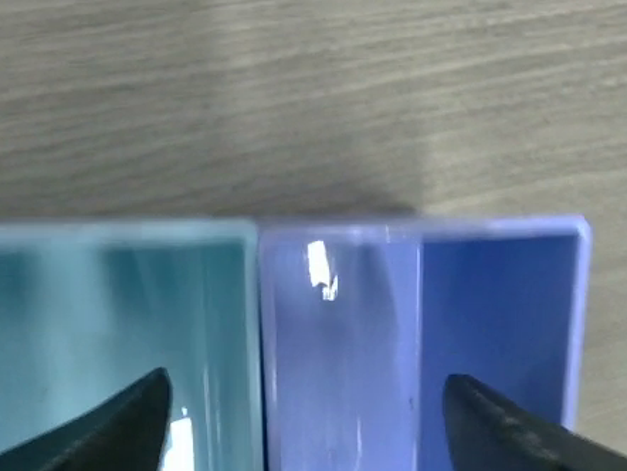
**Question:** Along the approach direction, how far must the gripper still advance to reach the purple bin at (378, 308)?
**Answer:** Roughly 3.7 centimeters.

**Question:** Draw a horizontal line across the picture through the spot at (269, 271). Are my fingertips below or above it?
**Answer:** The fingertips appear below the spot at (269, 271) in the picture.

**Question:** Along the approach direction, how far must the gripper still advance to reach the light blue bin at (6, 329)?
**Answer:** Roughly 1.5 centimeters.

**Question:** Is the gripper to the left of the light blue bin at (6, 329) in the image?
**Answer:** Nope.

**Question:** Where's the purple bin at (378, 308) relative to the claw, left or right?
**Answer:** The answer is right.

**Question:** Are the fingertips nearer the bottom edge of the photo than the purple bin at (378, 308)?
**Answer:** Yep.

